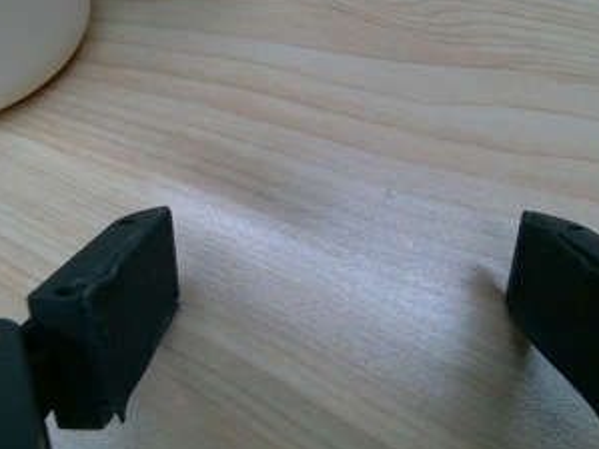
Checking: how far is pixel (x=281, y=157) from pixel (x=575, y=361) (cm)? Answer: 8.3 cm
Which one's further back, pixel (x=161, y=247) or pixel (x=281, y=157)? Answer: pixel (x=281, y=157)
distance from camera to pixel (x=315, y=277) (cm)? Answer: 10.6 cm
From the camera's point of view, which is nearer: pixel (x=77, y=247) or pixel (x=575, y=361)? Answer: pixel (x=575, y=361)
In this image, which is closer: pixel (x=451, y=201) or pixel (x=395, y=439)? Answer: pixel (x=395, y=439)
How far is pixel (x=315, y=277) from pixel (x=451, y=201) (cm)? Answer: 4.3 cm
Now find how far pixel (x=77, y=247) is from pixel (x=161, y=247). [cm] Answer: 3.8 cm
